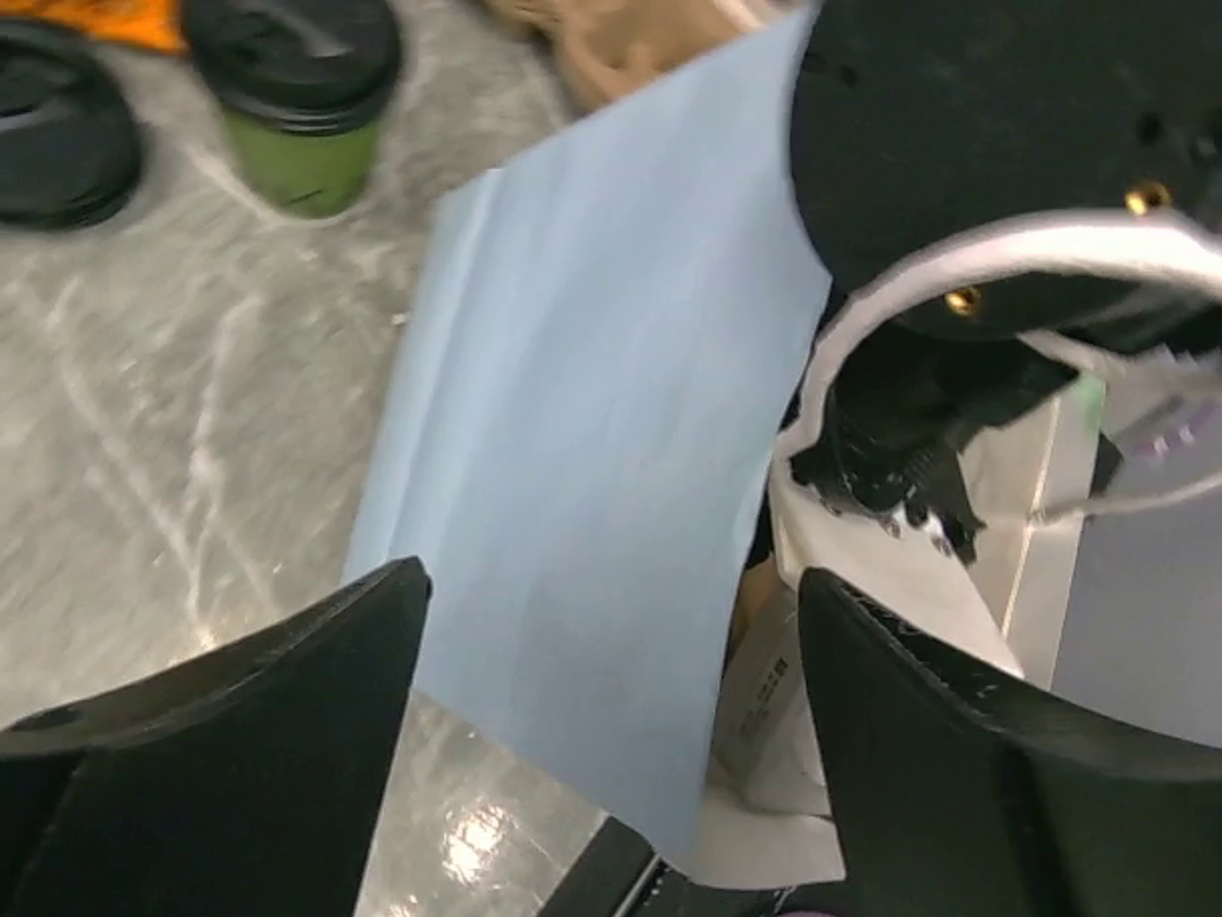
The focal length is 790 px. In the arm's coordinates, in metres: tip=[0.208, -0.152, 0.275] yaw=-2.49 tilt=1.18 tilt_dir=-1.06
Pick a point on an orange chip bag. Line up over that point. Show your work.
Orange chip bag: at (149, 29)
Going straight down, the gripper lands at: (456, 656)
Offset right in the picture ≈ -0.176 m
Offset up in the picture ≈ 0.297 m
Picture right, in the arm's axes = (cos(yaw), sin(yaw)) = (cos(-2.49), sin(-2.49)) = (-0.795, -0.606)
Picture up, in the arm's axes = (-sin(yaw), cos(yaw)) = (0.606, -0.795)
Move = offset right × picture right + offset up × picture up = -0.176 × (-0.795, -0.606) + 0.297 × (0.606, -0.795) = (0.320, -0.129) m
Goal = tip + move = (0.208, -0.152) + (0.320, -0.129) = (0.528, -0.281) m
Length of the move = √(0.320² + (-0.129)²) = 0.345 m
Lined up already (within 0.02 m)? 0.345 ≥ 0.02, so no
